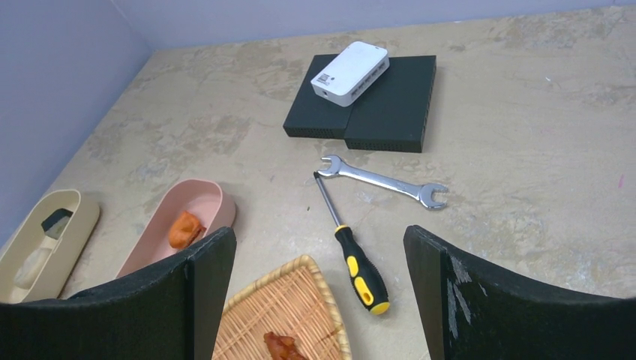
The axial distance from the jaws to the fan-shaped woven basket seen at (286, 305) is 5.9 centimetres.
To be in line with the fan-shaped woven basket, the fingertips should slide 3.8 centimetres to the left.
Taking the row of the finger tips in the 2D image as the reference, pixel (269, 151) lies above it.
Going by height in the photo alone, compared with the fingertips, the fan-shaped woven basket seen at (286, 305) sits lower.
